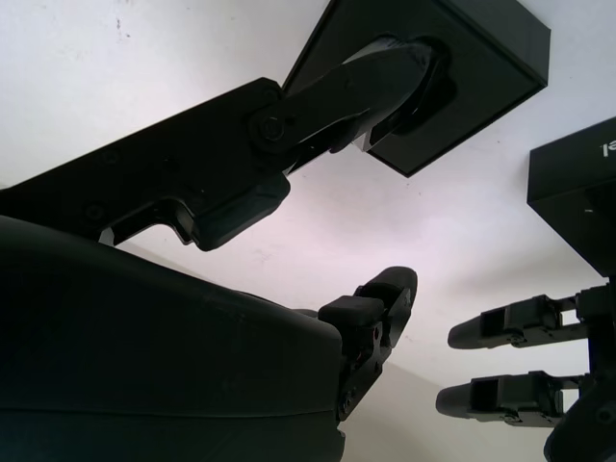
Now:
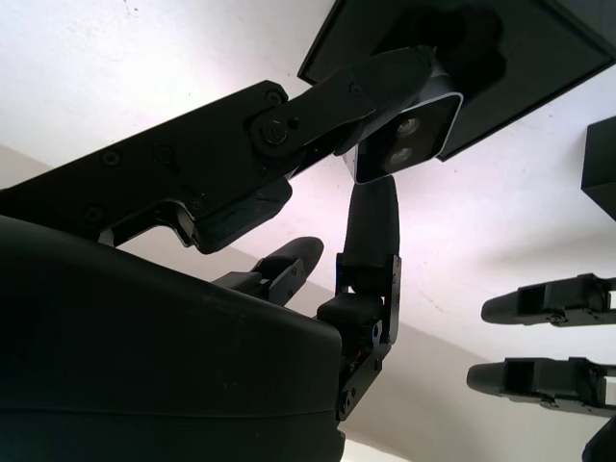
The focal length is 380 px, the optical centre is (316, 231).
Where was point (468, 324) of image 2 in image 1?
[435, 354]
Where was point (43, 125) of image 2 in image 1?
[19, 146]
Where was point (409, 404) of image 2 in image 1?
[381, 443]
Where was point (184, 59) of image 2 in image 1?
[170, 83]
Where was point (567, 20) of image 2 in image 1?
[501, 52]
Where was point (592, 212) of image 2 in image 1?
[542, 233]
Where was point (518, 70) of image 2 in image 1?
[466, 93]
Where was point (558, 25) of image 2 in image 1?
[495, 55]
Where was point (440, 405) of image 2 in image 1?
[412, 444]
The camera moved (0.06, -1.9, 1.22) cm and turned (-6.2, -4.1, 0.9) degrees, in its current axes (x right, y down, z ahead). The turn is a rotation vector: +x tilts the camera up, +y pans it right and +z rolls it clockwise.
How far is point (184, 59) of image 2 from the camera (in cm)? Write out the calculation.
Match in image 1: (170, 83)
Lens distortion: small
With the camera's turn undone = (170, 83) rotated by (6.2, 4.1, -0.9) degrees = (191, 40)
Parallax in y = 40 − 59 = -19 px
Pixels from centre = 40 − 231 = -191 px
Depth = (focal length × move down − pixels from centre × move ahead) ÷ parallax = (380 × (-1.9) − (-191) × 1.22) ÷ (-19) = (-722 − (-233.02)) ÷ (-19) = -488.98 ÷ (-19) = 25.7 cm
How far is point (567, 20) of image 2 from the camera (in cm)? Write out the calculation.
Match in image 1: (501, 52)
Lens distortion: small
With the camera's turn undone = (501, 52) rotated by (6.2, 4.1, -0.9) degrees = (545, -13)
Parallax in y = -13 − 20 = -33 px
Pixels from centre = -13 − 231 = -244 px
Depth = (focal length × move down − pixels from centre × move ahead) ÷ parallax = (380 × (-1.9) − (-244) × 1.22) ÷ (-33) = (-722 − (-297.68)) ÷ (-33) = -424.32 ÷ (-33) = 12.9 cm
